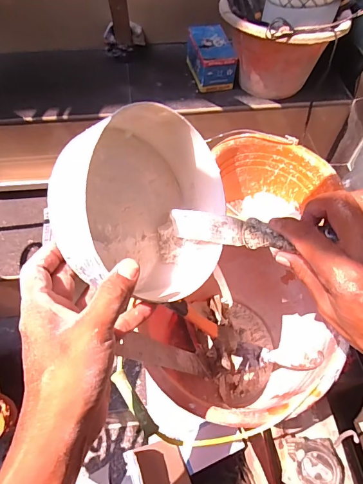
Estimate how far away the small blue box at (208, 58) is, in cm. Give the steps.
Endpoints: (212, 24), (211, 91)
Physical size ≈ 15.5 cm
Size in pixels = √((212 − 211)² + (91 − 24)²) = 67 px
Focal length ≈ 360 px
Distance = focal length × physical size / size in pixels = 360 × 15.5 / 67 = 83.3 cm
